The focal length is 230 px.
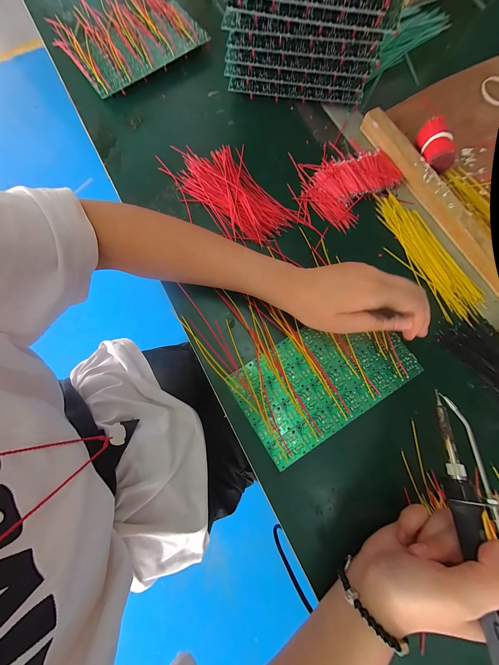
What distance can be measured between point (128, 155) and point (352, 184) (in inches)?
11.81

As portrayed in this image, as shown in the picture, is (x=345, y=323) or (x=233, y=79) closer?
(x=345, y=323)

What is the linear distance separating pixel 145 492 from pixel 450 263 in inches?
18.13

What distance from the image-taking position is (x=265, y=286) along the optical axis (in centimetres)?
22.2

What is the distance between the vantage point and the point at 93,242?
213 millimetres

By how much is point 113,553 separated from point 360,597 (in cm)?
21.0

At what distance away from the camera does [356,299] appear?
187 millimetres

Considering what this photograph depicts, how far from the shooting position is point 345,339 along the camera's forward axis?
0.243 m

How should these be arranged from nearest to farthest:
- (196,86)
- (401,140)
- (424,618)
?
(424,618) < (401,140) < (196,86)

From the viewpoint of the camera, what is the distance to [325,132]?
1.020 feet

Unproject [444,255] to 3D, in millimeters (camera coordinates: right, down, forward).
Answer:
(230, -91, 275)

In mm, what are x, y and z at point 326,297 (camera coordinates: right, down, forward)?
(65, -30, 197)

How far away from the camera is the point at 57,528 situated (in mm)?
163

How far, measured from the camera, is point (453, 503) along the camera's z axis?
172mm

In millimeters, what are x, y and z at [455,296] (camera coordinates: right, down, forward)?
(230, -41, 260)

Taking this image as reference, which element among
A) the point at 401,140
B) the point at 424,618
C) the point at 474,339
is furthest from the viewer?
the point at 401,140

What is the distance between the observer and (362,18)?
228 millimetres

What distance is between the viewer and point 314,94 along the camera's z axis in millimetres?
303

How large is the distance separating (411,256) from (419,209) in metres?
0.066

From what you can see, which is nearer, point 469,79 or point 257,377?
point 257,377

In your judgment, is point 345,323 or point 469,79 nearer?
point 345,323

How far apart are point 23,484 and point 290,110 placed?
1.610 ft

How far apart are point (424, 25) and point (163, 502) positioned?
786 mm
